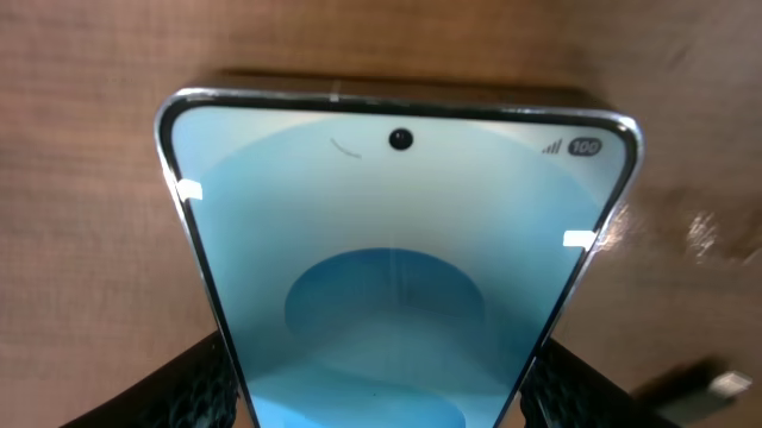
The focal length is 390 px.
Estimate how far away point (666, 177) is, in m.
0.069
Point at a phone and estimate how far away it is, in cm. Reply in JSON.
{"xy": [395, 209], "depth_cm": 6.1}
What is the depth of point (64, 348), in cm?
11.2
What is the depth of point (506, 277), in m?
0.069
